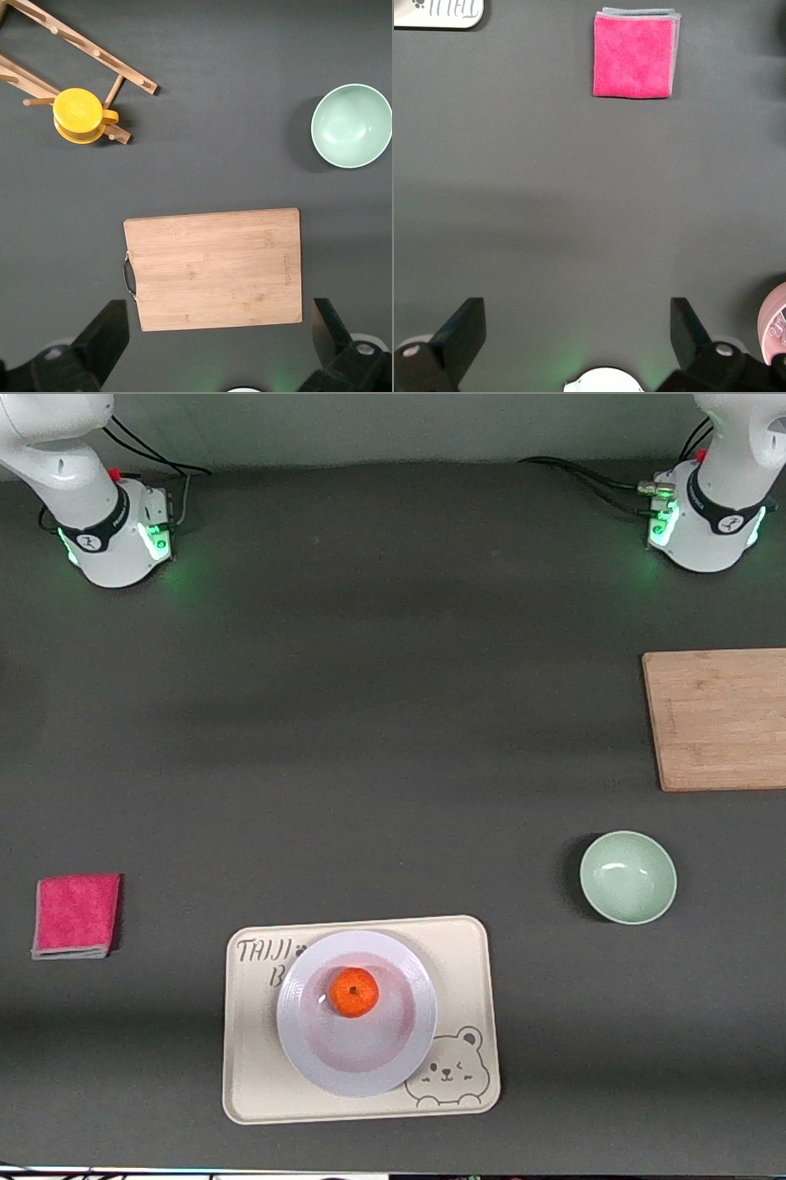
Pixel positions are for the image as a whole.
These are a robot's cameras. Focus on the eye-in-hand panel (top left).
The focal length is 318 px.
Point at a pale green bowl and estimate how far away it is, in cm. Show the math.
Pixel: (352, 126)
Opposite edges: (351, 84), (351, 168)
Size in pixels = 168 - 84 = 84 px
True size ~ 13.7 cm
Depth = focal length * true size / size in pixels = 318 * 13.7 / 84 = 51.9 cm
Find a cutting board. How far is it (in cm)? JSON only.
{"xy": [214, 268], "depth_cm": 61.5}
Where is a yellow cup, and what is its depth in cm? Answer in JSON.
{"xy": [78, 115], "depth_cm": 46.0}
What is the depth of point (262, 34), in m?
0.533
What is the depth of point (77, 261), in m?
0.627
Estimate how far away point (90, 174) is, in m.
0.588
